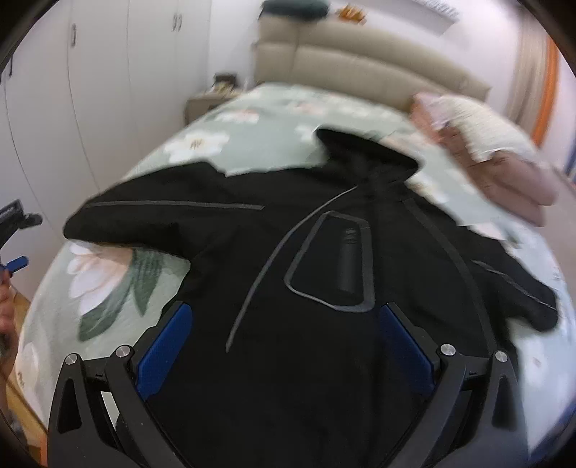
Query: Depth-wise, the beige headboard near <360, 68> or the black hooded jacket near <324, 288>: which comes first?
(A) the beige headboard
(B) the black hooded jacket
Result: B
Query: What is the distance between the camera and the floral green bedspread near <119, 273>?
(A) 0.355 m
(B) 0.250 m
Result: B
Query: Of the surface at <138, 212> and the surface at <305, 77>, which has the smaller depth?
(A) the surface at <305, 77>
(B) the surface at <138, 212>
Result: B
